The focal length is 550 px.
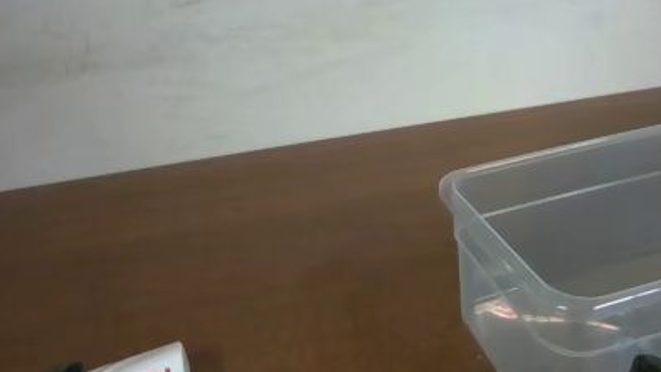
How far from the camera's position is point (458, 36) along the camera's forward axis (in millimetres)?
605

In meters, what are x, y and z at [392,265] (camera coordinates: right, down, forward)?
(0.048, 0.060, 0.412)

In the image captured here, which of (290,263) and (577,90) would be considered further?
(577,90)

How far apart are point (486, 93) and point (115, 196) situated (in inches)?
16.84

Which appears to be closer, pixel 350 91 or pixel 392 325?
pixel 392 325

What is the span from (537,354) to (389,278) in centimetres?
16.1

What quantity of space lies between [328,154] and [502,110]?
224 mm

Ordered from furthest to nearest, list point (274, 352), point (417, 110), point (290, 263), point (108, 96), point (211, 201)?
point (417, 110) → point (108, 96) → point (211, 201) → point (290, 263) → point (274, 352)

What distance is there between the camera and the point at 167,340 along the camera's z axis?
368 mm

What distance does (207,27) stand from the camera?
56.5 centimetres

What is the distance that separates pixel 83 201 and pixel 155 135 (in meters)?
0.101

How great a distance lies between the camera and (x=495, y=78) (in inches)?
24.96

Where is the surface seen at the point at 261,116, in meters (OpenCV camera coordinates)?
(-0.076, -0.076, 0.615)

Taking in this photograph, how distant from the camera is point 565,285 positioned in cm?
36.3

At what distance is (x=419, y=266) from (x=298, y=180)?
18.9cm

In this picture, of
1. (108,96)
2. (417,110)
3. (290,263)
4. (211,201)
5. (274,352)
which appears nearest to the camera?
(274,352)

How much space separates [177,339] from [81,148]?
0.319 meters

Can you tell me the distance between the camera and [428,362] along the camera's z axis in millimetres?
322

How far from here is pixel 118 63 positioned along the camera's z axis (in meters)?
0.568

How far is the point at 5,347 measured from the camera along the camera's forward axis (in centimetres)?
38.1

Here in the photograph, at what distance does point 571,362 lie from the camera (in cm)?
23.3

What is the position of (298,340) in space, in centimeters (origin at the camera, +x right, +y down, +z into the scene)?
(-2.0, 10.0, 35.3)

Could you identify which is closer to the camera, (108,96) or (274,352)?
(274,352)
